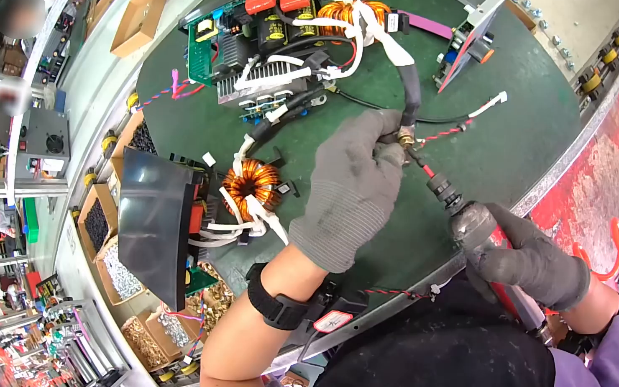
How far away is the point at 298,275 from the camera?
179 mm

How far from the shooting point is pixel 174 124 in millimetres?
374

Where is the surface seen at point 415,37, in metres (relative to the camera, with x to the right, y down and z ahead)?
(0.133, -0.203, 0.269)

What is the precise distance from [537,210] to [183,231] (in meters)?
0.418

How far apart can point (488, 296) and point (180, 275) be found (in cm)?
29.4

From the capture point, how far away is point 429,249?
27.5 cm

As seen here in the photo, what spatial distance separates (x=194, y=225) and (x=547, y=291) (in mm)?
317

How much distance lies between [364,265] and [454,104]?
0.735ft

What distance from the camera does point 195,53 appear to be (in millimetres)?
226

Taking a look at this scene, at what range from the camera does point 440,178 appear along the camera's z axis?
0.656 ft

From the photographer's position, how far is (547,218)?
0.237m

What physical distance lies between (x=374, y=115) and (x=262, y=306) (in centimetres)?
17.9

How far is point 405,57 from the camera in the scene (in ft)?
0.553

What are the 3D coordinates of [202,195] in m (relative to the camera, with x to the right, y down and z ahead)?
(-0.127, 0.003, 0.286)

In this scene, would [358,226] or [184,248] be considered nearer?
[358,226]

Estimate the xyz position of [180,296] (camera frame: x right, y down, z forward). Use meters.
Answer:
(-0.134, 0.105, 0.225)

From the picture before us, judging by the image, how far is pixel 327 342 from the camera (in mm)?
317

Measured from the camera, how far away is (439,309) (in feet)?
0.918

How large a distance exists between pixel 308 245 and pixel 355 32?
0.181 meters
